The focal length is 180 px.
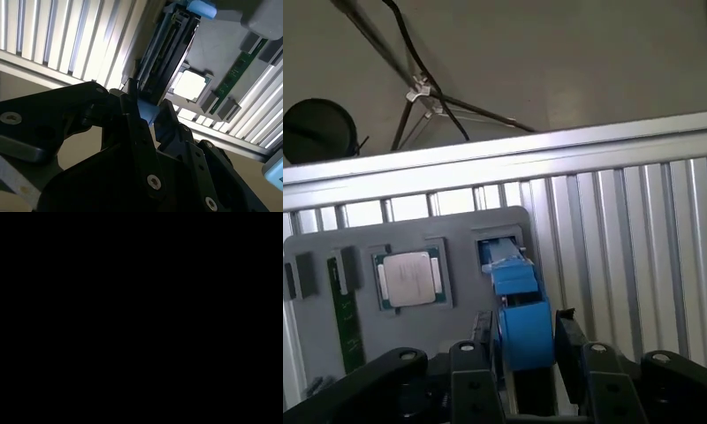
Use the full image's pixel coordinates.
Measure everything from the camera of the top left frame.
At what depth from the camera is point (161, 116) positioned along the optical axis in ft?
0.468

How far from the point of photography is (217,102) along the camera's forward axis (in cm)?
28.6

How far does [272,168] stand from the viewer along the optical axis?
0.348m

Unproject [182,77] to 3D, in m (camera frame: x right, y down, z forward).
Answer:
(0.065, -0.043, 0.273)

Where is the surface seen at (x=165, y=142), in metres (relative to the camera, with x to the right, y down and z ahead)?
(0.017, 0.026, 0.121)

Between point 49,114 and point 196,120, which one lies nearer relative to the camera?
point 49,114

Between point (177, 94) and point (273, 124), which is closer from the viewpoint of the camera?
point (177, 94)

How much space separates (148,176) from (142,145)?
0.057 ft

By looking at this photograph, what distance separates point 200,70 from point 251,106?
0.129m

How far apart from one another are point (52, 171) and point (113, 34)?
23.6cm

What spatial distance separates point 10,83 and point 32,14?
135 millimetres

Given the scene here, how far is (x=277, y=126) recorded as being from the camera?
1.111ft

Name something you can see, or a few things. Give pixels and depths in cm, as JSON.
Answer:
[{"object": "blue rail", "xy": [145, 113], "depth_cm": 13.6}]

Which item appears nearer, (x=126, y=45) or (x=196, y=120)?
(x=126, y=45)

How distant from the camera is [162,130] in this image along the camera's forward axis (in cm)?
13.0

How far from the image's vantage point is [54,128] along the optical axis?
0.071 metres

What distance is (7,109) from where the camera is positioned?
0.068 meters

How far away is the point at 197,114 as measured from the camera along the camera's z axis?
1.096 feet
